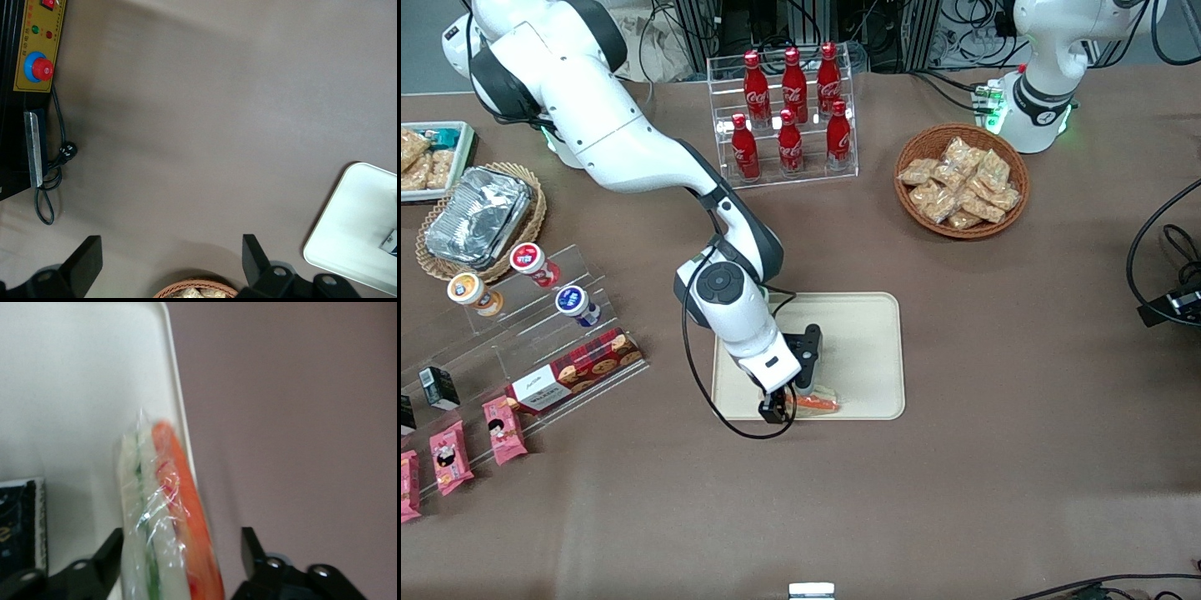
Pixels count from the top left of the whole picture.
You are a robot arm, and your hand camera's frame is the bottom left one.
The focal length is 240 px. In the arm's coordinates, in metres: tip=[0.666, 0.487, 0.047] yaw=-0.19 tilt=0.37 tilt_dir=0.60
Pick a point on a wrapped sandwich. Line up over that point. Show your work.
Wrapped sandwich: pixel (168, 519)
Spot straight below the gripper: (186, 533)
Offset right in the image ~ -0.012 m
Offset up in the image ~ 0.010 m
Image right, in the arm's axes = (cos(yaw), sin(yaw)) = (cos(-0.19), sin(-0.19)) = (0.982, -0.189)
Image up, in the arm's axes = (-sin(yaw), cos(yaw)) = (0.189, 0.982)
Move = offset right * image right + offset up * image up = -0.012 * (0.982, -0.189) + 0.010 * (0.189, 0.982) = (-0.010, 0.012) m
New position = tip + move = (0.666, 0.487) + (-0.010, 0.012) = (0.656, 0.499) m
Distance to move = sqrt((-0.010)**2 + 0.012**2) = 0.016 m
Lined up already (within 0.02 m)? 0.016 < 0.02, so yes
